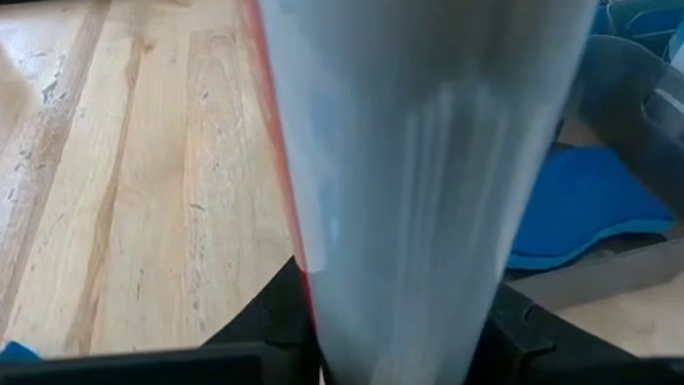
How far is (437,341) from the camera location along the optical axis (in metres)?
0.063

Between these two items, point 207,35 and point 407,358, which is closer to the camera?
point 407,358

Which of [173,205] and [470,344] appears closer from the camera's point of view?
[470,344]

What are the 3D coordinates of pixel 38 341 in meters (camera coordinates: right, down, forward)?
(-0.163, 0.080, 0.230)

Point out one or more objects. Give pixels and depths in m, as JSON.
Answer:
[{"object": "grey bin", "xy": [663, 162], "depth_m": 0.259}]

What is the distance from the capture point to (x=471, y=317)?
6.4 centimetres

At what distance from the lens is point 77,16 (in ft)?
1.615

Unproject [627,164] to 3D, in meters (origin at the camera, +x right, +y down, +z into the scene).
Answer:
(0.188, -0.019, 0.284)

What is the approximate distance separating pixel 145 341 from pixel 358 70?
9.10 inches

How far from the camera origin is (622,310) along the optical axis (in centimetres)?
23.4

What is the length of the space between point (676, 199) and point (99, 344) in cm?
33.6

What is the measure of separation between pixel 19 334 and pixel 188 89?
23.2 cm

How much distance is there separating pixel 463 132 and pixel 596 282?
20.6 centimetres

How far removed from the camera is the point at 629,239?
258mm

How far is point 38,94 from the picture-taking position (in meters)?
0.387

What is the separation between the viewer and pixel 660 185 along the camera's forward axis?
263 millimetres

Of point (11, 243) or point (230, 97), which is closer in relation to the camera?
point (11, 243)

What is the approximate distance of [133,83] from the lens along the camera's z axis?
0.396 metres
